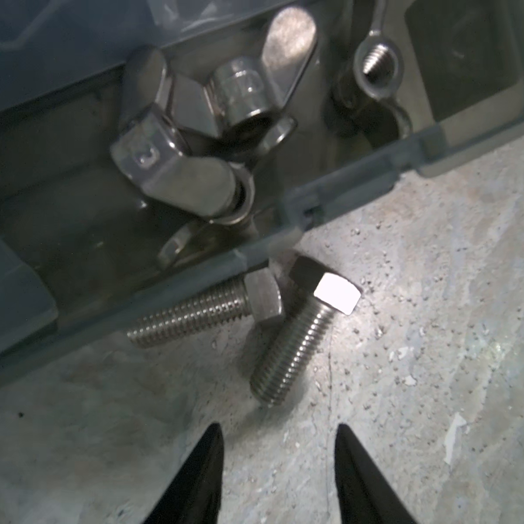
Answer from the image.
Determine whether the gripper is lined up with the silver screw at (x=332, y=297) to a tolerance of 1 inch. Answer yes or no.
No
